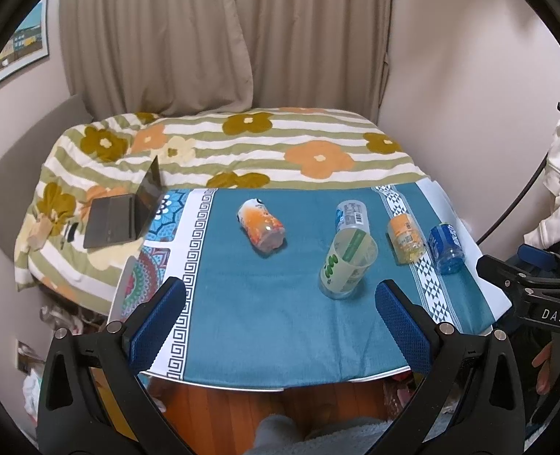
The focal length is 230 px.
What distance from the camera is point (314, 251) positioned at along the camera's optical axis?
405 millimetres

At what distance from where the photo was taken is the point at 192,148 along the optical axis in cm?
97.7

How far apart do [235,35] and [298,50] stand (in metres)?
0.424

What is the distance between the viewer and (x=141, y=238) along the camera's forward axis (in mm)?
645

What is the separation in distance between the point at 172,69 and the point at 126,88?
0.358 metres

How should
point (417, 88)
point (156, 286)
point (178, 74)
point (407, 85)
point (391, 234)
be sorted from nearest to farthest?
point (156, 286)
point (391, 234)
point (417, 88)
point (407, 85)
point (178, 74)

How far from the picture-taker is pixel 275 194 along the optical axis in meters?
0.505

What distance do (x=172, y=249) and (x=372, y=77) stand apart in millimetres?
1597

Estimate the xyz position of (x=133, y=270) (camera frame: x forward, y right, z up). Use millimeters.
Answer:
(345, -268, -81)

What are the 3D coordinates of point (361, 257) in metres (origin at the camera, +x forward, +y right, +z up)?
(0.293, 0.111, -0.042)

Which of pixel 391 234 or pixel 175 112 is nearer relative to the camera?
pixel 391 234

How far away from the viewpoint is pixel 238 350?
28.8cm

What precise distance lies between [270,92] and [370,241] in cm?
136.5

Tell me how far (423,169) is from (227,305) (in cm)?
118.5

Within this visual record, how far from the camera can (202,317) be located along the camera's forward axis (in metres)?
0.318

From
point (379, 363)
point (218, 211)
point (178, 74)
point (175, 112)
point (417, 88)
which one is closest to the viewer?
point (379, 363)

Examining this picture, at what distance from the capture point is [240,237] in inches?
16.66

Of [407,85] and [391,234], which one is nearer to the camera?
[391,234]

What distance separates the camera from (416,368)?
65 mm

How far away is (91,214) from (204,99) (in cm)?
100.1

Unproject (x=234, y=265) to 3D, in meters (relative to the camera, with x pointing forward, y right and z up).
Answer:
(0.383, -0.079, -0.067)

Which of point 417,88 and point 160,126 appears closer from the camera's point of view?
point 417,88

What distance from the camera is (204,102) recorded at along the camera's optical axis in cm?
124.1
